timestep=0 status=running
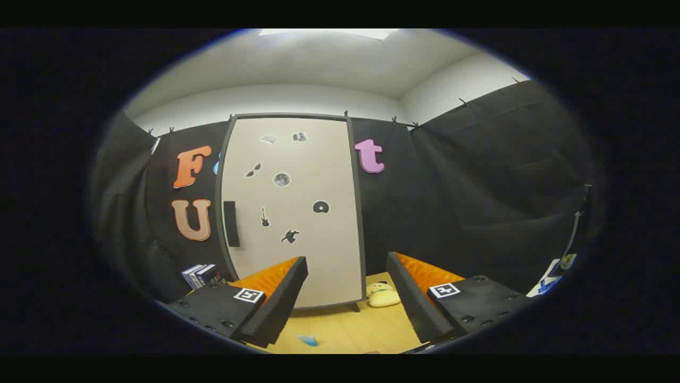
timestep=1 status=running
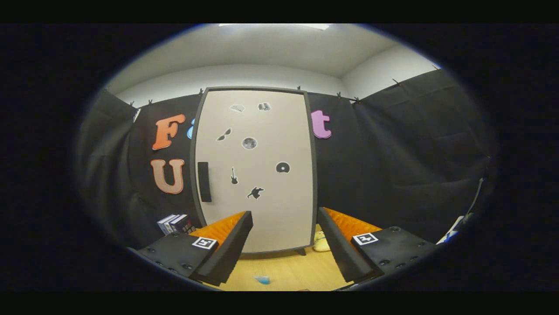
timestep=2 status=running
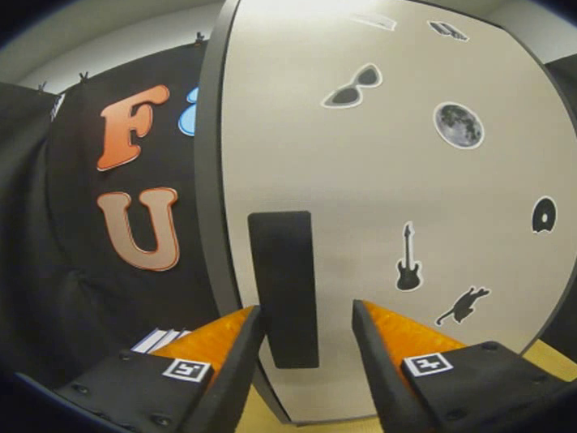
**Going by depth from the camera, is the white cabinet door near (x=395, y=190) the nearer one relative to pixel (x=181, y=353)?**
No.

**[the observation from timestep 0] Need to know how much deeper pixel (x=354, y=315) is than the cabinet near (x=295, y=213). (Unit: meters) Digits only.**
0.070

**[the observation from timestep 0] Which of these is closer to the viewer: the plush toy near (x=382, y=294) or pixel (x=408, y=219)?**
plush toy near (x=382, y=294)

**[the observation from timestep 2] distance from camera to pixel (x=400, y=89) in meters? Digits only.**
0.147

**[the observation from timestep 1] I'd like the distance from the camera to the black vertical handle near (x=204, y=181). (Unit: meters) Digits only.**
0.358

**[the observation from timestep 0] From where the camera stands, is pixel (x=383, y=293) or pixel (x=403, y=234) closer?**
pixel (x=383, y=293)

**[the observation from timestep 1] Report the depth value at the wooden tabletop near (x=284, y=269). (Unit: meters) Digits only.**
0.416

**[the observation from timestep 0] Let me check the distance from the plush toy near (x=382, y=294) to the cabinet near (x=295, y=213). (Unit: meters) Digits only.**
0.491

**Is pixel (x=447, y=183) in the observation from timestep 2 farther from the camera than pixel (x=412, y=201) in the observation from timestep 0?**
No.

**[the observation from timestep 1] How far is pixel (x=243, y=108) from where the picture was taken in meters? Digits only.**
0.409

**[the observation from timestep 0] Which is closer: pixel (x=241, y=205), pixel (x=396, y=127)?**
pixel (x=241, y=205)

